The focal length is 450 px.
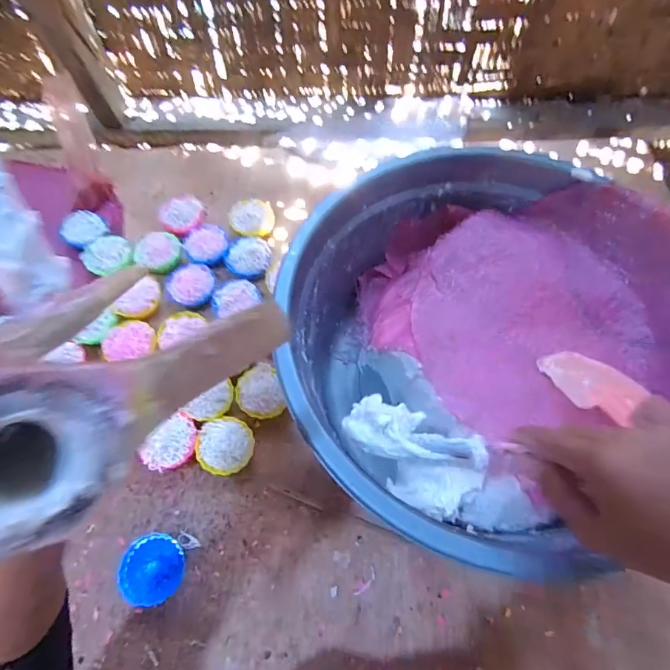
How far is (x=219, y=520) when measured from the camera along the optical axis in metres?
0.469

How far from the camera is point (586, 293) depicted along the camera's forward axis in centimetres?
47.4

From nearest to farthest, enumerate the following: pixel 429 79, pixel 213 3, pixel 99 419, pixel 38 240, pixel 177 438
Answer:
pixel 99 419
pixel 38 240
pixel 177 438
pixel 213 3
pixel 429 79

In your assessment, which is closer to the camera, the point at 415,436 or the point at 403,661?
the point at 415,436

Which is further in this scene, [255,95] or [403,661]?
[255,95]

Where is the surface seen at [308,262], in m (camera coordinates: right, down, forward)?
(-0.026, -0.071, 0.440)

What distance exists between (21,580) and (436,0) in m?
0.816

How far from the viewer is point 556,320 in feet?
1.524

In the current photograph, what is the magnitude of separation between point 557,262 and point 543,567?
29.7 cm

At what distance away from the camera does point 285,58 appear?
76.1cm

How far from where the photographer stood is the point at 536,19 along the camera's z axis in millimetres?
678

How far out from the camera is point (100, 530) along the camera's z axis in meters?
0.463

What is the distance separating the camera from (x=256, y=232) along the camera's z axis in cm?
61.6

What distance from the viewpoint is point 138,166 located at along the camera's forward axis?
685 mm

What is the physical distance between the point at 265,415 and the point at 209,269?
0.210m

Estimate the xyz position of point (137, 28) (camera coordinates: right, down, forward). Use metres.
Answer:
(-0.319, -0.494, 0.718)

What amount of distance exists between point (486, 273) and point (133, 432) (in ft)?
1.335

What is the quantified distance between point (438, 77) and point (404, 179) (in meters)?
0.390

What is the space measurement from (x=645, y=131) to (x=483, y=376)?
2.048 ft

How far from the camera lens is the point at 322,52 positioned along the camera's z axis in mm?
745

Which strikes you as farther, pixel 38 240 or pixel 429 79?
pixel 429 79

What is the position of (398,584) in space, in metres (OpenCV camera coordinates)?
(0.063, 0.249, 0.445)

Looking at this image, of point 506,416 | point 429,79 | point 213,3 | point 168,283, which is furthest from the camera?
point 429,79
